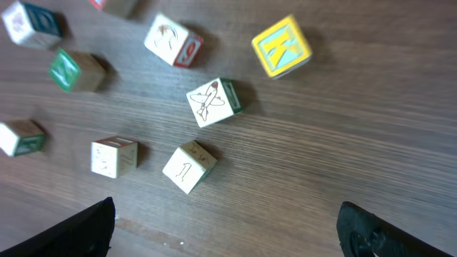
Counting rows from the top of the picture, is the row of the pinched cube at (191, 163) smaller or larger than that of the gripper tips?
Smaller.
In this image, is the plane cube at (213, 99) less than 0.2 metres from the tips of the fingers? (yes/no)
Yes.
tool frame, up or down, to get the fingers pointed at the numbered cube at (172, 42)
Up.
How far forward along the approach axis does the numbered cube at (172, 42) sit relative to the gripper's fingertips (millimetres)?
Approximately 120 millimetres.
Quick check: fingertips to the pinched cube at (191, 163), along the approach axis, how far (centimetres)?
Approximately 9.1 centimetres.
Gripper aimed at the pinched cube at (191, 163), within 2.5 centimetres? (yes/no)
No.
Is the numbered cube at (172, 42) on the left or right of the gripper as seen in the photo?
Left.
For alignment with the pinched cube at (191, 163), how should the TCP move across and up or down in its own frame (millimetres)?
30 millimetres to the left, 37 millimetres down.
